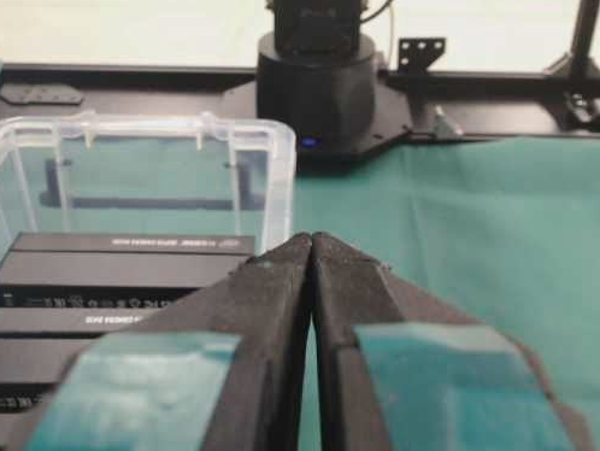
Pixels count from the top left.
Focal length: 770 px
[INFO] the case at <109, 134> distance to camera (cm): 49.3
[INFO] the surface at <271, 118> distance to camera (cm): 78.2
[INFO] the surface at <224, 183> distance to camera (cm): 51.5
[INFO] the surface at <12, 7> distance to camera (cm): 283.1
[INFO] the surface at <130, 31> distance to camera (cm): 264.6
